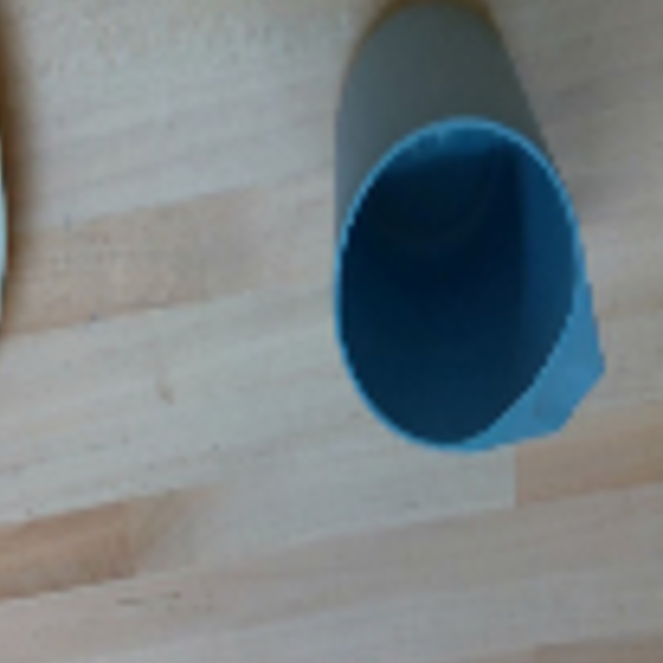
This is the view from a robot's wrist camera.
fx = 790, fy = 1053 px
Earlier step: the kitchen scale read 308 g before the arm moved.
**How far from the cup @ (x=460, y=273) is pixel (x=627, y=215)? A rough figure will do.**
8 centimeters

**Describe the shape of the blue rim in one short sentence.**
The rim looks like a rounded oval.

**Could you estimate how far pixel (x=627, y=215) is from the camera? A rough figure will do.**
35 centimeters

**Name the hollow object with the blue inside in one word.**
Cup

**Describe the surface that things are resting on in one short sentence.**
It is a light wooden surface with planks in pale and tan tones.

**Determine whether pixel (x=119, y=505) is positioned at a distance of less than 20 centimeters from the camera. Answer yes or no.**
no

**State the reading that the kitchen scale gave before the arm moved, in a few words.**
308 g

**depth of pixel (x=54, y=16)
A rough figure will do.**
32 centimeters

